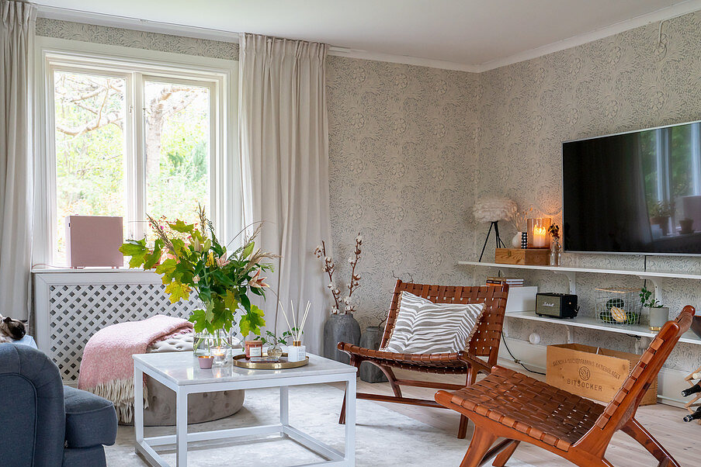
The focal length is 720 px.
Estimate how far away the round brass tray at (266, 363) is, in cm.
287.7
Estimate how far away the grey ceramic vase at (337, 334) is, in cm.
516.4
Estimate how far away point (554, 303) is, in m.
4.855
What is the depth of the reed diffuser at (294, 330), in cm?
295.9
